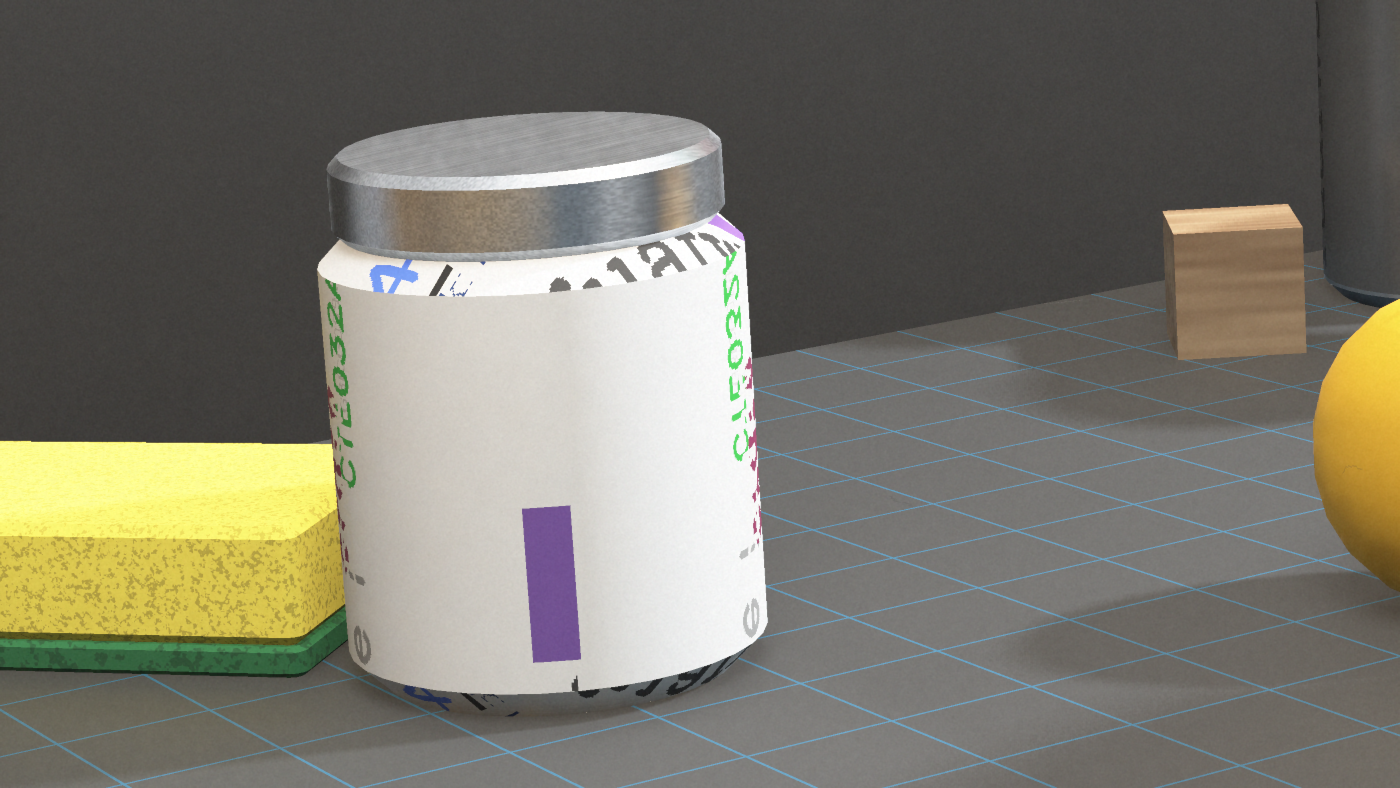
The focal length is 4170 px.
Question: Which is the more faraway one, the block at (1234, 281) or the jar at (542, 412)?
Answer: The block

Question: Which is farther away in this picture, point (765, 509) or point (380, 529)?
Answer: Point (765, 509)

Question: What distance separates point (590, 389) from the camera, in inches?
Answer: Roughly 28.6 inches

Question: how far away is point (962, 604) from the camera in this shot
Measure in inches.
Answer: Roughly 31.4 inches

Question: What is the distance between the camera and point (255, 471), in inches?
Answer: Roughly 32.1 inches

